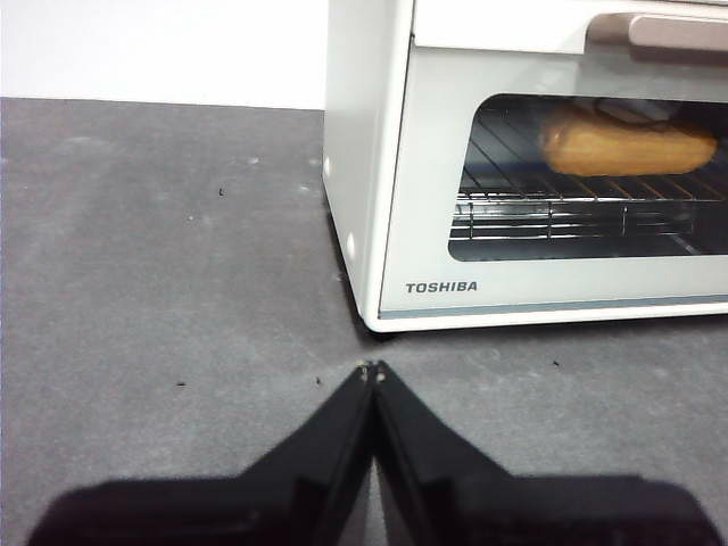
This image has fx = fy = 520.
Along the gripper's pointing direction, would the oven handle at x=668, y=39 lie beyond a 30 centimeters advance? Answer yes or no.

No.

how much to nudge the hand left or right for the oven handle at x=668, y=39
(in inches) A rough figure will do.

Right by 4 inches.

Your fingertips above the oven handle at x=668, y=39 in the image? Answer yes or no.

No.

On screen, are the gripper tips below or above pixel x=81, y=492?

Above.

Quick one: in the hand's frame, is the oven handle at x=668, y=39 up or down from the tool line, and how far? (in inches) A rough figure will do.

Up by 3 inches.

